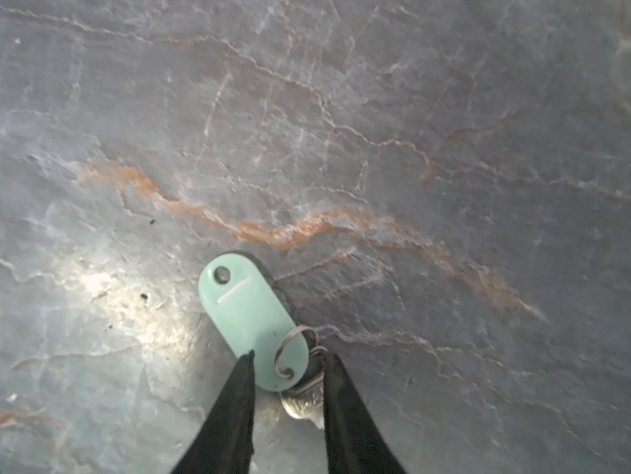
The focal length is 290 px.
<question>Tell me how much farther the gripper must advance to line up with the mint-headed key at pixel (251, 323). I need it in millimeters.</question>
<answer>12 millimeters</answer>
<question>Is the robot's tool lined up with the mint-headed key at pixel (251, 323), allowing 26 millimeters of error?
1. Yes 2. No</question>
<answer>1. Yes</answer>
